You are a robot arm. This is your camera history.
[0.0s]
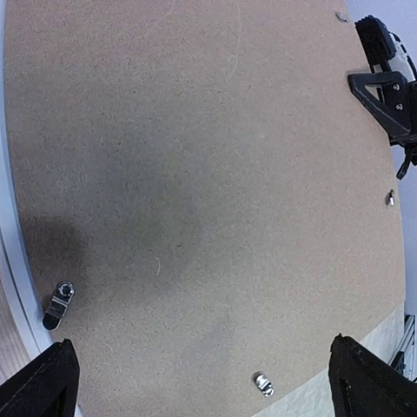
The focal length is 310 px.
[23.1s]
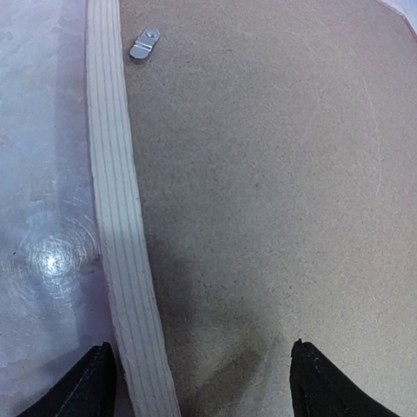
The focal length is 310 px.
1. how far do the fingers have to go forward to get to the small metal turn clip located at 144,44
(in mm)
82 mm.
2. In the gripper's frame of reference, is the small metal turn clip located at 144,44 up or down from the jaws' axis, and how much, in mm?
100 mm up.
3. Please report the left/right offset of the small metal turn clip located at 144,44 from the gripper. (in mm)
25 mm to the left.
